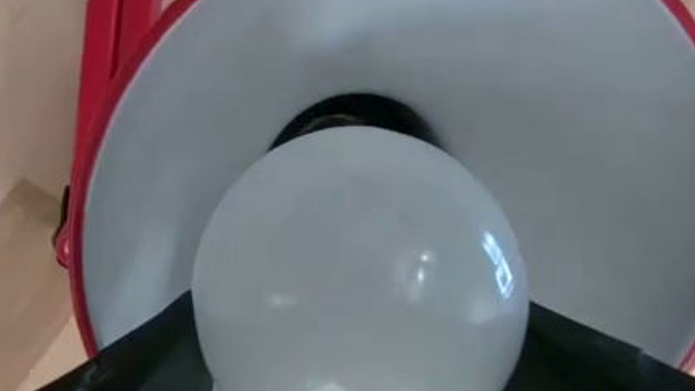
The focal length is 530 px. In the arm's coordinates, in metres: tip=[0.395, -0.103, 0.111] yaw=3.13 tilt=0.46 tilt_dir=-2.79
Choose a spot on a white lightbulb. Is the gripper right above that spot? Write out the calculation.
White lightbulb: at (360, 301)
Where the gripper would land: (352, 310)
Gap right in the image: about -0.013 m
Gap up in the image: about 0.013 m
Image right, in the arm's axes = (cos(yaw), sin(yaw)) = (cos(3.13), sin(3.13)) = (-1.000, 0.012)
Image up, in the arm's axes = (-sin(yaw), cos(yaw)) = (-0.012, -1.000)
Move = gap right * image right + gap up * image up = -0.013 * (-1.000, 0.012) + 0.013 * (-0.012, -1.000) = (0.013, -0.013) m
Goal = tip + move = (0.395, -0.103) + (0.013, -0.013) = (0.408, -0.116) m
Length of the move = sqrt(0.013^2 + (-0.013)^2) = 0.018 m
Lined up (within 0.02 m)? 0.018 < 0.02, so yes
